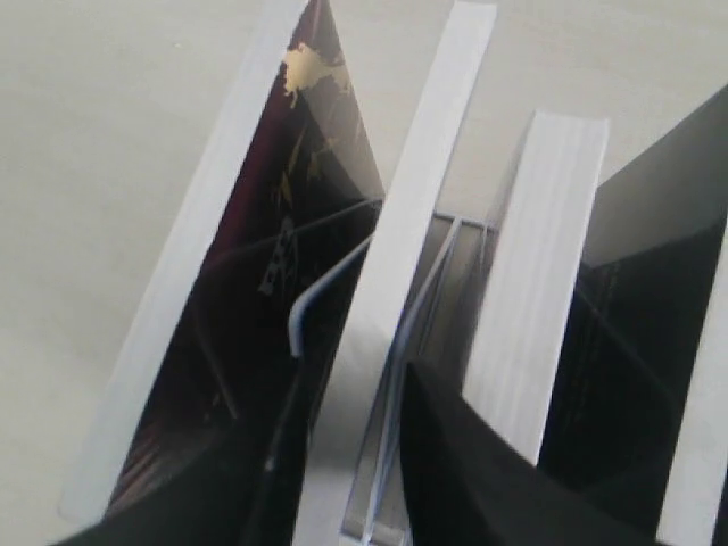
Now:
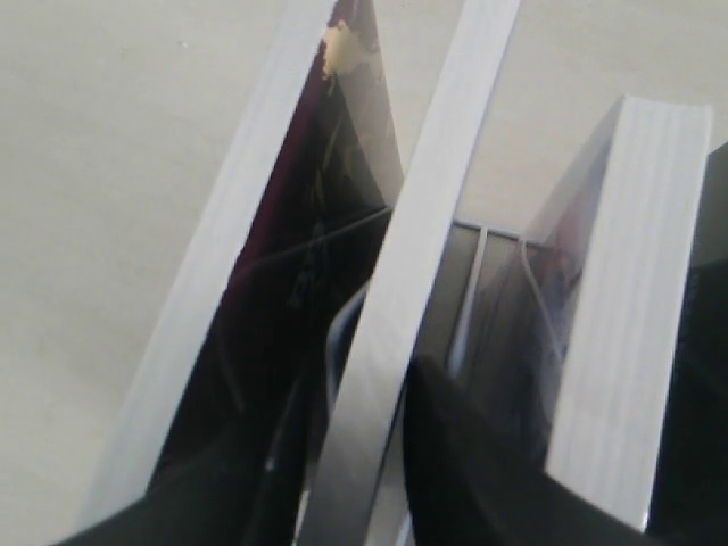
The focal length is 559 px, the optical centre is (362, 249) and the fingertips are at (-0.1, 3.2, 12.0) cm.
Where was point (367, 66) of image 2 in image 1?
[331, 78]
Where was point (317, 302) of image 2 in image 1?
[288, 288]
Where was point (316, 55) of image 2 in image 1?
[277, 75]
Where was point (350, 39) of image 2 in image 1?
[312, 57]
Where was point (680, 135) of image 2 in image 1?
[580, 147]
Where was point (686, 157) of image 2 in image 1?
[584, 167]
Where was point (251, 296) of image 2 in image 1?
[223, 284]
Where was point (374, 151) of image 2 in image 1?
[344, 151]
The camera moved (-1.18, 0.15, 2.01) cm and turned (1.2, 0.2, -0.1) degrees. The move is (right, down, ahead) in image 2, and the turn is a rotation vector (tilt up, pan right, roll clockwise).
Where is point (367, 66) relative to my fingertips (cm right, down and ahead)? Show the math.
Same point in image 1: (331, 78)
Lens distortion: small
Corrected for the turn = (331, 78) rotated by (-1.2, -0.2, 0.1) degrees = (330, 91)
Disparity in x = 330 - 367 = -37 px
Pixels from centre = 330 - 362 = -32 px
Depth = (focal length × move right - pixels from centre × move ahead) / disparity = (559 × (-1.18) - (-32) × 2.01) / (-37) = (-659.62 - (-64.32)) / (-37) = -595.3 / (-37) = 16.1 cm
Right of the camera = (x - centre x) × depth / focal length = (367 - 362) × 16.1 / 559 = 0.1 cm
Down from the camera = (y - centre y) × depth / focal length = (66 - 249) × 16.1 / 559 = -5.3 cm
From the fingertips = (right, down, depth) - fingertips = (0.1, -5.3, 16.1) - (-0.1, 3.2, 12.0) = (0.2, -8.5, 4.1) cm
Would closing now pinch that exact spot? no
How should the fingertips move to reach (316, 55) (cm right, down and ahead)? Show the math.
Same point in image 1: (277, 75)
Lens distortion: small
Corrected for the turn = (277, 75) rotated by (-1.2, -0.2, 0.1) degrees = (276, 88)
Disparity in x = 276 - 316 = -40 px
Pixels from centre = 276 - 362 = -86 px
Depth = (focal length × move right - pixels from centre × move ahead) / disparity = (559 × (-1.18) - (-86) × 2.01) / (-40) = (-659.62 - (-172.86)) / (-40) = -486.76 / (-40) = 12.2 cm
Right of the camera = (x - centre x) × depth / focal length = (316 - 362) × 12.2 / 559 = -1.0 cm
Down from the camera = (y - centre y) × depth / focal length = (55 - 249) × 12.2 / 559 = -4.2 cm
From the fingertips = (right, down, depth) - fingertips = (-1.0, -4.2, 12.2) - (-0.1, 3.2, 12.0) = (-0.9, -7.4, 0.2) cm
Would closing now pinch that exact spot? no
